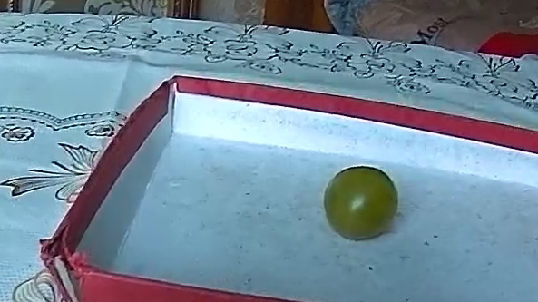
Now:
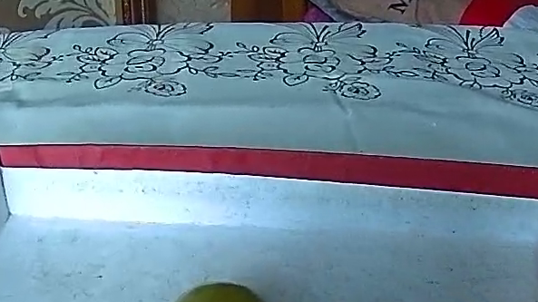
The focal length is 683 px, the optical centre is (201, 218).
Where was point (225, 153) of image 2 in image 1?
[344, 101]
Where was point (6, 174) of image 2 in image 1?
[179, 99]
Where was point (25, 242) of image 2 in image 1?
[192, 149]
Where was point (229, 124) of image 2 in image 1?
hidden
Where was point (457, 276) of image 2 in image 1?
[502, 200]
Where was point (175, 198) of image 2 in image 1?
[304, 130]
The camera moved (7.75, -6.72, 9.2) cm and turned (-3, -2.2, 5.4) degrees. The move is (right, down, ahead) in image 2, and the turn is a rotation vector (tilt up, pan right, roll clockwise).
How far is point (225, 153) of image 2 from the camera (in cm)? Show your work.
Same point in image 1: (344, 101)
Lens distortion: small
With the camera's turn undone = (344, 101) rotated by (3, 2.2, -5.4) degrees = (360, 48)
Disparity in x = 360 - 225 = 135 px
Pixels from centre = 360 - 201 = 159 px
Depth = (focal length × move right - pixels from centre × move ahead) / disparity = (683 × 7.75 - 159 × 9.2) / 135 = (5293.25 - 1462.8) / 135 = 3830.45 / 135 = 28.4 cm
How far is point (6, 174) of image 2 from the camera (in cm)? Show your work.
Same point in image 1: (179, 99)
Lens distortion: too large to triangulate
Depth ≈ 28.3 cm
